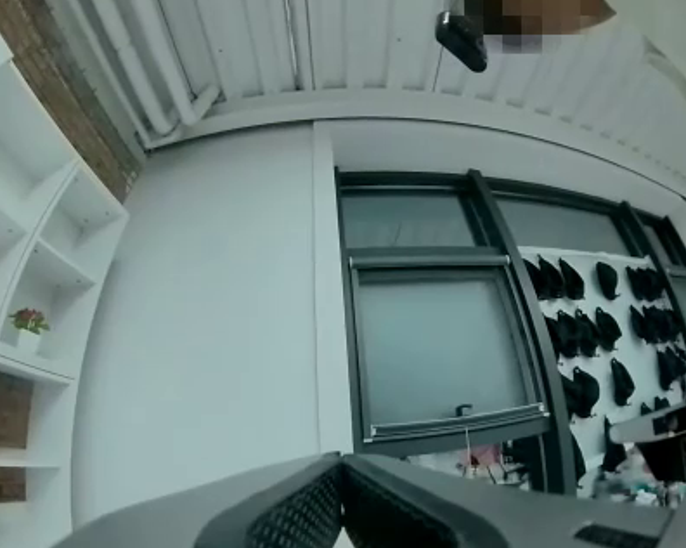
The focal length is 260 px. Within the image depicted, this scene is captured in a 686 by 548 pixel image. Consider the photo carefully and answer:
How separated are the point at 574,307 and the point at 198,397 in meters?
1.96

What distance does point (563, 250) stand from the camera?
153.6cm

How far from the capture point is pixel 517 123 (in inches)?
60.98

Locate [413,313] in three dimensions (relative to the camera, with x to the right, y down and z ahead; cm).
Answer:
(34.3, 18.5, 124.1)

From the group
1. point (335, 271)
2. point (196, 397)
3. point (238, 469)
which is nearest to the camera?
point (238, 469)

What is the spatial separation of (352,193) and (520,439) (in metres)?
1.76

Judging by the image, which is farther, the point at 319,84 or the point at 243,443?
the point at 319,84

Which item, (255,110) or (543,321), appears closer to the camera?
(543,321)

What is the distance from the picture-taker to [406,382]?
1.06 meters

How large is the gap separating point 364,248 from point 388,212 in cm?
51.4

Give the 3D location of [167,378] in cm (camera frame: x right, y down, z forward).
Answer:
(-59.8, 33.5, 73.3)

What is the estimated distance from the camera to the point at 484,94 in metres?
1.57

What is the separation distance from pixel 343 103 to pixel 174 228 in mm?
1171

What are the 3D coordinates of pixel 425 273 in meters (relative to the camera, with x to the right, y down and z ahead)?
(0.433, -0.011, 1.358)

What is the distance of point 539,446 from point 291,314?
4.222ft

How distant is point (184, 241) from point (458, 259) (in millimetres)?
1317

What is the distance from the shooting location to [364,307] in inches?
49.39

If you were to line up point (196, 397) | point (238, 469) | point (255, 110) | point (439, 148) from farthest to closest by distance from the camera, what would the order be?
point (439, 148)
point (255, 110)
point (196, 397)
point (238, 469)

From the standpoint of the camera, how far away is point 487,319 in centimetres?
122.3

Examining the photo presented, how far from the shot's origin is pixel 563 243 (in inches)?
63.87

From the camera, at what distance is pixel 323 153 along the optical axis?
4.429ft

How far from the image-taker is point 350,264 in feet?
4.23

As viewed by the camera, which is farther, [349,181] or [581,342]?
[349,181]
